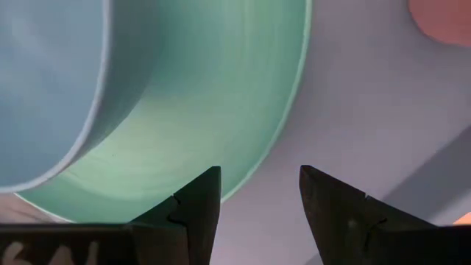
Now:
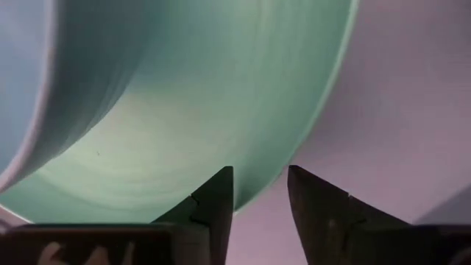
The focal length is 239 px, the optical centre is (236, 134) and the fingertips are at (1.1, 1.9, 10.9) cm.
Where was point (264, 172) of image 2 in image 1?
[248, 161]
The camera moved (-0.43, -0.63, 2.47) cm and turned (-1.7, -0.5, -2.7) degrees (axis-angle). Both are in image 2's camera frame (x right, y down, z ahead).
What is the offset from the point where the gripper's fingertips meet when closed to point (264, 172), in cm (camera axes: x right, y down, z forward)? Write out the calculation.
In image 1: (248, 161)
Lens distortion: small
Without the rotation = (248, 161) rotated by (1.7, 0.5, 2.7) degrees = (249, 154)
Parallax in y = 154 - 172 = -18 px
Pixels from centre = 154 - 134 = 20 px
Depth = (focal length · move down - pixels from centre · move ahead) / parallax = (239 · (-0.63) - 20 · 2.47) / (-18) = (-150.57 - 49.4) / (-18) = -199.97 / (-18) = 11.1 cm
Right of the camera = (x - centre x) · depth / focal length = (264 - 236) · 11.1 / 239 = 1.3 cm
Down from the camera = (y - centre y) · depth / focal length = (172 - 134) · 11.1 / 239 = 1.8 cm
Offset = (right, down, depth) - fingertips = (1.3, 1.8, 11.1) - (1.1, 1.9, 10.9) = (0.2, -0.1, 0.2) cm
Would closing now pinch that exact spot? yes
